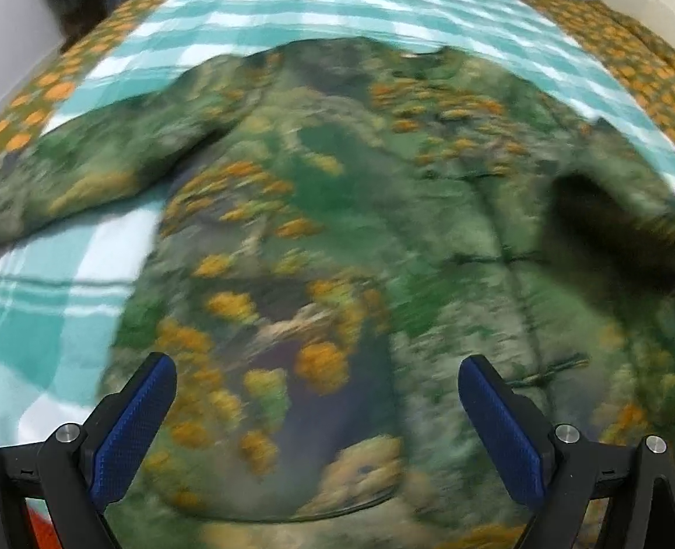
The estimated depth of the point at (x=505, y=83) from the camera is 428 millimeters.
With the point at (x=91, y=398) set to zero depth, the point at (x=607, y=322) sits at 31 millimeters.
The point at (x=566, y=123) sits 394 millimeters from the camera.
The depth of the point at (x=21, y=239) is 245 millimeters.
